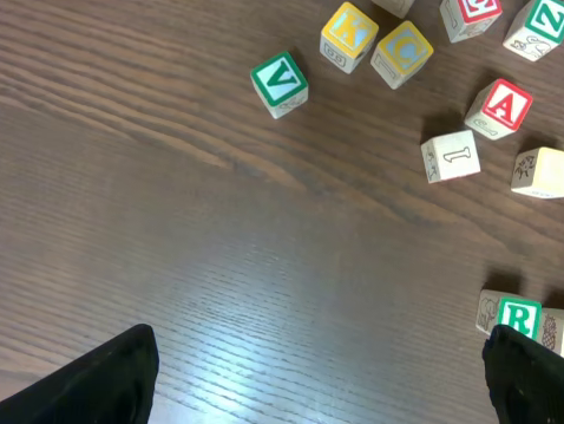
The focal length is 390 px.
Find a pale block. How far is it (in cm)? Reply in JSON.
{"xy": [450, 151], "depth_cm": 26.4}
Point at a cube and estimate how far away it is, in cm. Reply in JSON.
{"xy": [351, 30], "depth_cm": 26.4}
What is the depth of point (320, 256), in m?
0.290
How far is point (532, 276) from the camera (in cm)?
29.6
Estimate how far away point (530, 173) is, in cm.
27.2
